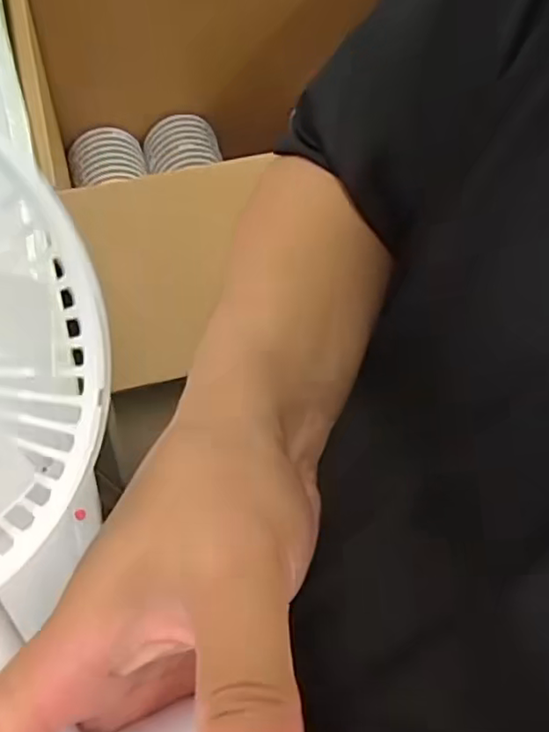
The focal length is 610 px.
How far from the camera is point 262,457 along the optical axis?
159mm

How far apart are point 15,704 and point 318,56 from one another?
94.0cm

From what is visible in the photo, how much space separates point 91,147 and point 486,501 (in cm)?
84.2

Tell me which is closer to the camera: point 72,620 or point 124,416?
point 72,620

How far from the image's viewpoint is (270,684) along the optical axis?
0.396 feet

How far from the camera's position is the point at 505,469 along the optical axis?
21.8 centimetres

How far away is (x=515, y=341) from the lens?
213 millimetres

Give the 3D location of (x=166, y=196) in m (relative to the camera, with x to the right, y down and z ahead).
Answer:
(-0.088, -0.132, 0.499)

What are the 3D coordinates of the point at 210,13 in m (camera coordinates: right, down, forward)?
(-0.085, -0.432, 0.814)

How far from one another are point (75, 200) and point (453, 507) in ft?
1.278

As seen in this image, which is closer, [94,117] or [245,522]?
[245,522]

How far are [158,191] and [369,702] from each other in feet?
1.291

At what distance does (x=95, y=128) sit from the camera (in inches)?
35.28

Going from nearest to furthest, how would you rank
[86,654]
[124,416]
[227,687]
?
[227,687], [86,654], [124,416]

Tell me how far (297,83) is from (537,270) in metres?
0.824

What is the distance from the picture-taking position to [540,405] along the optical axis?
206 millimetres

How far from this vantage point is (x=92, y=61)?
2.684 feet

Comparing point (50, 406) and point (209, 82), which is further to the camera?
point (209, 82)

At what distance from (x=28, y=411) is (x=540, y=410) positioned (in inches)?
6.20

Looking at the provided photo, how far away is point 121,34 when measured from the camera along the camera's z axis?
80.1 cm

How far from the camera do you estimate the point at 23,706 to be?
0.132 metres

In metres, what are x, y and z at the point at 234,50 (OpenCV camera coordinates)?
(-0.059, -0.414, 0.870)

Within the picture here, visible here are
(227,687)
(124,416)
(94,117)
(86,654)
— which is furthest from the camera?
(94,117)
